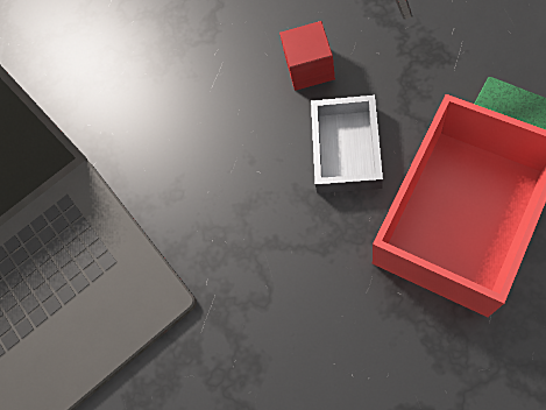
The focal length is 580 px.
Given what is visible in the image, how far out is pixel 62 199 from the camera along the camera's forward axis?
69.1 centimetres

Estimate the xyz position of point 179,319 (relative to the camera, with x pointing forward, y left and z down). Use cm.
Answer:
(62.7, 10.1, 12.4)

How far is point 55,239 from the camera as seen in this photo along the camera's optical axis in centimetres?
67.4

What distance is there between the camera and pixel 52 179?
0.698m

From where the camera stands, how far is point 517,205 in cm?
61.6

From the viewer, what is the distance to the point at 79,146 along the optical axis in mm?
729

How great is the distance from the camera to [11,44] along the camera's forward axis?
80.4 cm

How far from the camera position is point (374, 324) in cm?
59.9

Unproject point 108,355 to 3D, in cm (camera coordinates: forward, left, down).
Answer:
(61.8, 17.4, 16.0)

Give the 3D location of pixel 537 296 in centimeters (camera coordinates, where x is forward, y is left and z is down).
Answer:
(58.4, -27.0, 9.3)

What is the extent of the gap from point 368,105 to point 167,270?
297 millimetres

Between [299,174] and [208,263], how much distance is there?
0.146 metres

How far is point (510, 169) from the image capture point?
631 mm

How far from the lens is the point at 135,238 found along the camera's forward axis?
661 mm

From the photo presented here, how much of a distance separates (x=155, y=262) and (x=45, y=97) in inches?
11.44
